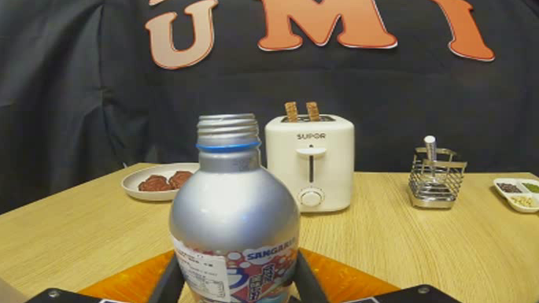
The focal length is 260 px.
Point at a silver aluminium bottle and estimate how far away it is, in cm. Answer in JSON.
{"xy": [236, 216], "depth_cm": 10.0}
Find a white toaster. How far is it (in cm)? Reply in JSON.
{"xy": [309, 145], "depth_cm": 32.7}
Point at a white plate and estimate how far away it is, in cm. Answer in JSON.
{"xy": [166, 169], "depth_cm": 63.7}
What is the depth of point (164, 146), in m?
0.875
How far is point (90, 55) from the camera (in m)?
0.776
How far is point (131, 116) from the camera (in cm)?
85.4
